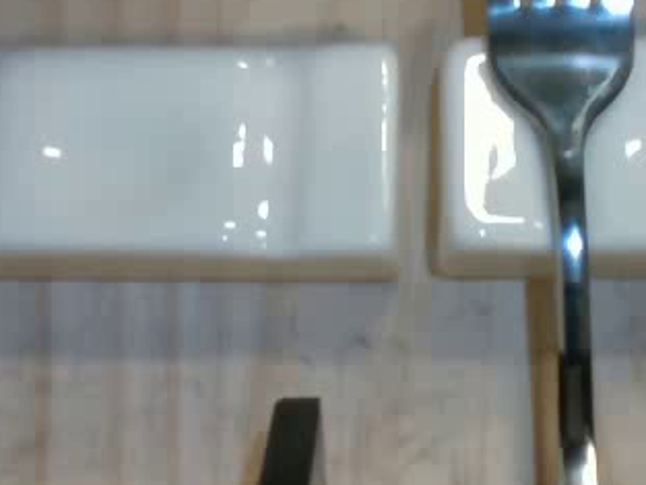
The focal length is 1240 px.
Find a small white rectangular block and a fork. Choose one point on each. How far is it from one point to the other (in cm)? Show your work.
Small white rectangular block: at (133, 159), depth ≈ 23.0 cm
Fork: at (560, 52), depth ≈ 22.3 cm
Offset in the image plane ≈ 8.0 cm
Depth offset = 23.0 - 22.3 = 0.7 cm
Total distance = √(offset in the image plane² + depth offset²) = √(8.0² + 0.7²) = 8.0 cm
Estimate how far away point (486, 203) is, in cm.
22.4
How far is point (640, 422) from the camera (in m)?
0.232
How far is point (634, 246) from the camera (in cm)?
22.1
